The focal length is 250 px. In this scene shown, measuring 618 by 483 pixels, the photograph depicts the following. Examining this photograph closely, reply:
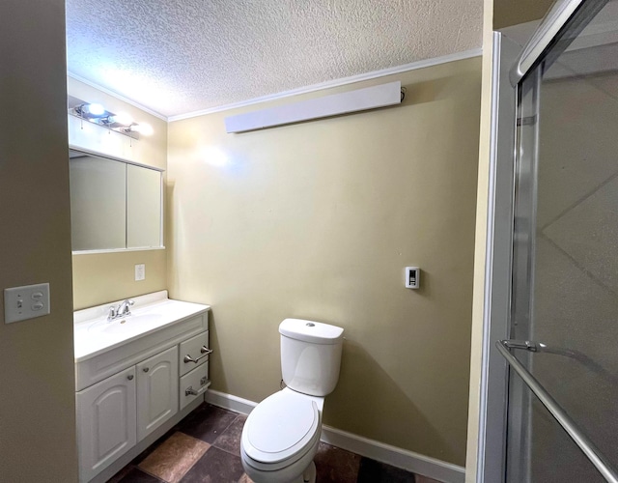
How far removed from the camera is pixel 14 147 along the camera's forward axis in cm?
74

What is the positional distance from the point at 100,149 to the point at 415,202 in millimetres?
2068

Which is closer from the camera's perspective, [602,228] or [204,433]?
[602,228]

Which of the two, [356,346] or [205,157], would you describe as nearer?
[356,346]

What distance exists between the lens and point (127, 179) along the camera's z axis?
1791 mm

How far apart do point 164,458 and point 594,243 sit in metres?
2.22

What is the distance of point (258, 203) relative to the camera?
69.6 inches

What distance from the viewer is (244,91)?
168 centimetres

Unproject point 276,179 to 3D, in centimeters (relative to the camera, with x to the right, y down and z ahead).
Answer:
(-22, -43, 171)

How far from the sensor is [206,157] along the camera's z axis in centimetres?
193

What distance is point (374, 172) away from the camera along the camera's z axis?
148 cm

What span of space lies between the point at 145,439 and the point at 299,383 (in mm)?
1005

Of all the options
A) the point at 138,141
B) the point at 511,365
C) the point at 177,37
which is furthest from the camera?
the point at 138,141

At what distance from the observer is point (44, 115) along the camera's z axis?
2.64 ft

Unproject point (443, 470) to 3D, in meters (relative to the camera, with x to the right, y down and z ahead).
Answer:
(0.75, 1.28, 1.37)

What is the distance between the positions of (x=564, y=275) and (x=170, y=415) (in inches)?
84.9

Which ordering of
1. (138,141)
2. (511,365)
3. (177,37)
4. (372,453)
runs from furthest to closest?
(138,141) → (372,453) → (177,37) → (511,365)

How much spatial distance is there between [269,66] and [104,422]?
2123 millimetres

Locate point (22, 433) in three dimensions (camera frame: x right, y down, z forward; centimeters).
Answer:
(-89, 60, 77)

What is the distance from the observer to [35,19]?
2.53ft

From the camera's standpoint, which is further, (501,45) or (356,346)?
(356,346)

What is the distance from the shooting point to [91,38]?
1.22m

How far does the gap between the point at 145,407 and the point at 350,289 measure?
4.65ft
